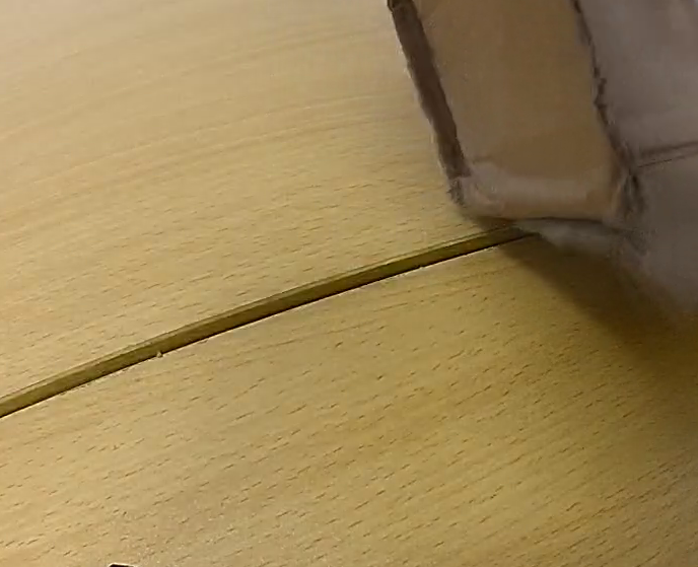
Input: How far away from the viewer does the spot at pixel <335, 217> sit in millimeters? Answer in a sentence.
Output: It's about 188 millimeters away.
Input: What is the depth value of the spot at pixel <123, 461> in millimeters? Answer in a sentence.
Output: Its depth is about 132 millimeters.
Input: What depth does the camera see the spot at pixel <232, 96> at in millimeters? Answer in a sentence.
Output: It's about 256 millimeters away.
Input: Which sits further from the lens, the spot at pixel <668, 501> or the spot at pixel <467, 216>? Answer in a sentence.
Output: The farther one is the spot at pixel <467, 216>.
